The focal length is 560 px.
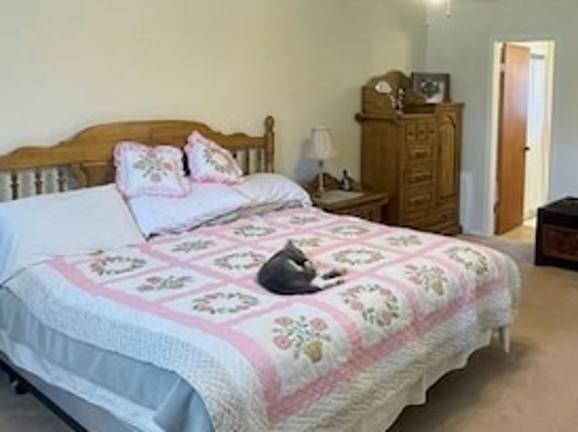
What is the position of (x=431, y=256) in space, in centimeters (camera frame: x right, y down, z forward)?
(76, 20, 291)

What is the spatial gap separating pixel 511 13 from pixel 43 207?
4302mm

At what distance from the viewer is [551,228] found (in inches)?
180

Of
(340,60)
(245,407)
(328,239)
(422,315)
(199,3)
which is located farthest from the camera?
(340,60)

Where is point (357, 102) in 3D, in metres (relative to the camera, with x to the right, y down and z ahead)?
(0.67, -1.10, 5.20)

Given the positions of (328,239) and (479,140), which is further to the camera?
(479,140)

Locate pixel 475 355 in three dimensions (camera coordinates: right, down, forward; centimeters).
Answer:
(112, 80, 331)

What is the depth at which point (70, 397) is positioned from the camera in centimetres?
264

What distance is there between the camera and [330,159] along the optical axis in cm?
486

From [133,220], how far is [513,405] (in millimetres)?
2267

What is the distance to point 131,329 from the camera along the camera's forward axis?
223 centimetres

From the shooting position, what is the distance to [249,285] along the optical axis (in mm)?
2582

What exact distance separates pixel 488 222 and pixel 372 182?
1429 millimetres

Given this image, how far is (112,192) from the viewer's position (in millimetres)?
3436

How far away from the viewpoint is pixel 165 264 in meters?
2.92

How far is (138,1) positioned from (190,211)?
1.41m

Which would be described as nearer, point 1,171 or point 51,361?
point 51,361

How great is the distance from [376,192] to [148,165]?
7.01ft

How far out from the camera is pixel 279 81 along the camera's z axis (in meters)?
4.56

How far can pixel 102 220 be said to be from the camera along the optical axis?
3.26 metres

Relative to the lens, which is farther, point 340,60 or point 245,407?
point 340,60

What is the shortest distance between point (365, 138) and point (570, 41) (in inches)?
83.0

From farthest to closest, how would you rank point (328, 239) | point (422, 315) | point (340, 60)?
1. point (340, 60)
2. point (328, 239)
3. point (422, 315)
